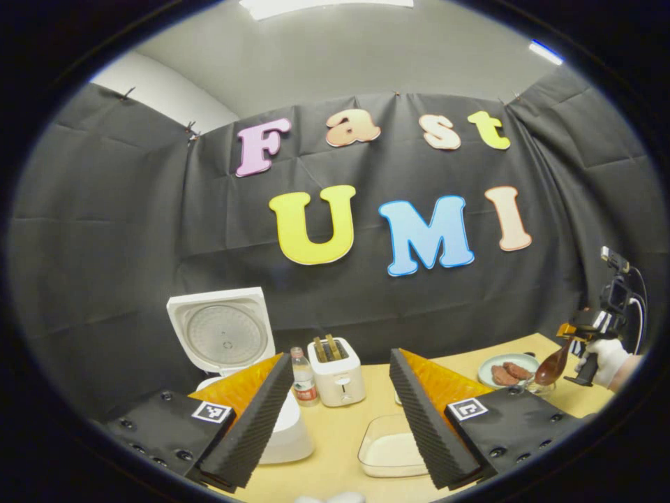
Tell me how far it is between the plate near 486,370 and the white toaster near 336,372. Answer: Just about 20.1 inches.
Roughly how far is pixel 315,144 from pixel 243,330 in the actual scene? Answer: I get 35.9 inches.
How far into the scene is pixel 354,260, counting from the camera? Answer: 34.0 inches, roughly.
